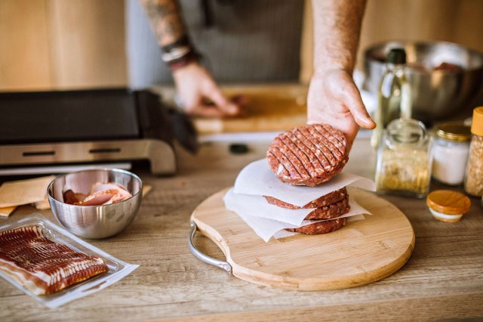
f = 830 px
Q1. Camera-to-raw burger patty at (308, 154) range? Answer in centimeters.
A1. 114 cm

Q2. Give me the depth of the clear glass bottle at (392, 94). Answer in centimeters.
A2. 139 cm

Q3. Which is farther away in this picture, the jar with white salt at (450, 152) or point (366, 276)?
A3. the jar with white salt at (450, 152)

